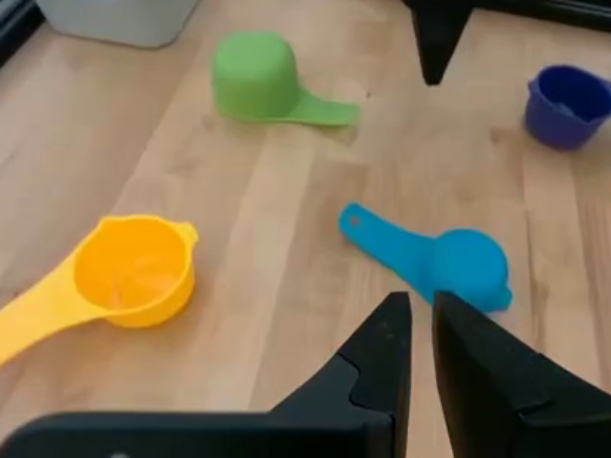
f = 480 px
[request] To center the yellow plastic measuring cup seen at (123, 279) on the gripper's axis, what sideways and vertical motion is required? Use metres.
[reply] left 0.185m, down 0.088m
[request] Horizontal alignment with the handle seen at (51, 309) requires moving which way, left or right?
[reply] left
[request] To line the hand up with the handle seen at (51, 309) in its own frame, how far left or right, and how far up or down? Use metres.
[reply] left 0.202m, down 0.083m
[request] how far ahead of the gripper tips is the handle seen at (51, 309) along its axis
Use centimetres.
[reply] 15.0cm
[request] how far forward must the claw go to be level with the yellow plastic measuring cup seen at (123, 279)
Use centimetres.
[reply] 20.1cm
